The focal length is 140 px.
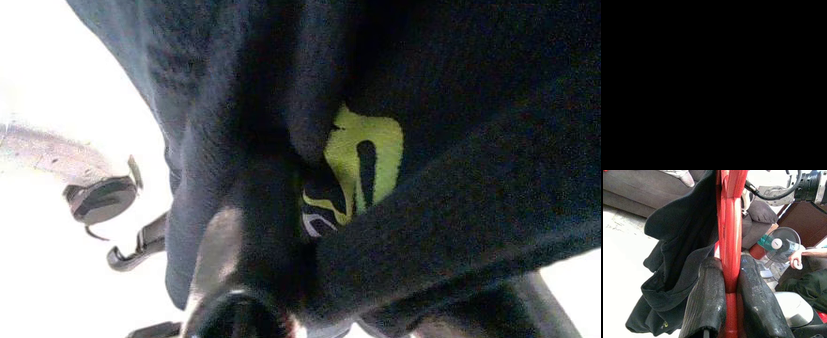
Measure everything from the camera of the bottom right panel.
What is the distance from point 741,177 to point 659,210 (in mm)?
127

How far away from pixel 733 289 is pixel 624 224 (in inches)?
49.48

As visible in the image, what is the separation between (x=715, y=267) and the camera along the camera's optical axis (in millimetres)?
74

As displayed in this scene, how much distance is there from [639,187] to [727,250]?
114.6 cm

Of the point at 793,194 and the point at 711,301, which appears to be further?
the point at 793,194

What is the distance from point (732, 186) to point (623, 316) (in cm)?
90.0

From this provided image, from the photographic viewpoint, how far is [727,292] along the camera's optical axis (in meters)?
0.073

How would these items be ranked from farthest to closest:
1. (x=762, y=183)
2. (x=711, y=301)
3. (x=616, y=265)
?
(x=616, y=265) > (x=762, y=183) > (x=711, y=301)

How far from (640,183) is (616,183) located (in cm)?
14.5

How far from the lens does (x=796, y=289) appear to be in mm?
1054

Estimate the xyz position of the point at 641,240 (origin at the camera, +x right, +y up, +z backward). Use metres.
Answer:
(-0.559, 0.102, -1.052)

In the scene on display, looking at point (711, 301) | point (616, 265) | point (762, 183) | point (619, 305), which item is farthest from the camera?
point (616, 265)

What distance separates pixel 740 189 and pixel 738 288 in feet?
0.156

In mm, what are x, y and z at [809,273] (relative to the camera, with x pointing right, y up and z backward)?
(664, -140, -1011)

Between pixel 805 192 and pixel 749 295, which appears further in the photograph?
pixel 805 192

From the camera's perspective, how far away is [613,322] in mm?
698

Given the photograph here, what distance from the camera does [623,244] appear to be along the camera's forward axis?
38.19 inches

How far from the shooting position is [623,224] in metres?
1.074

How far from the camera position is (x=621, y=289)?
2.647 feet

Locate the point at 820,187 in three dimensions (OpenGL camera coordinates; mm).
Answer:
(200, 129, -272)

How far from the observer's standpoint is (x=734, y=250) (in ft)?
0.226

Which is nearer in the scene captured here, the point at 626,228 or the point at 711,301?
the point at 711,301

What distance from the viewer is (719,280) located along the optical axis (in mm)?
66
